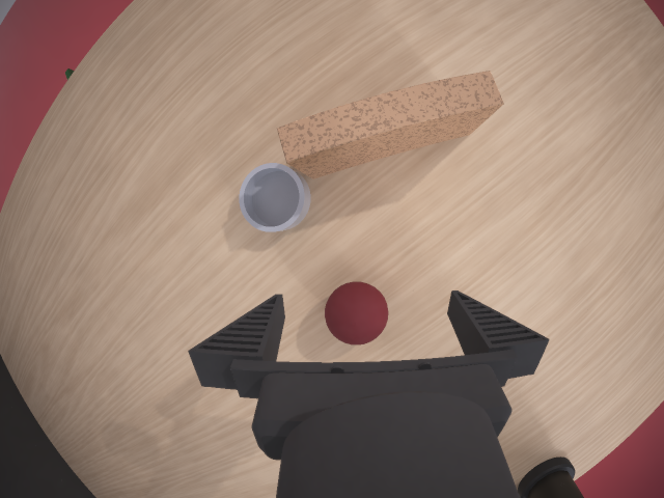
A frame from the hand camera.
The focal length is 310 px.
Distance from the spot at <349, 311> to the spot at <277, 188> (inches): 5
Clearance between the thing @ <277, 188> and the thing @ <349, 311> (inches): 3
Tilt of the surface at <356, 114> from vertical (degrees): 90
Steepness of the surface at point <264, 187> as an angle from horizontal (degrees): 0
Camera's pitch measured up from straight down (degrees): 10
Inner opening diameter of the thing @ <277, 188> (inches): 2
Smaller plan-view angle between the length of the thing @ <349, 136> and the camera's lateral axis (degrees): 17
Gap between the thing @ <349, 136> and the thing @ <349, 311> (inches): 4
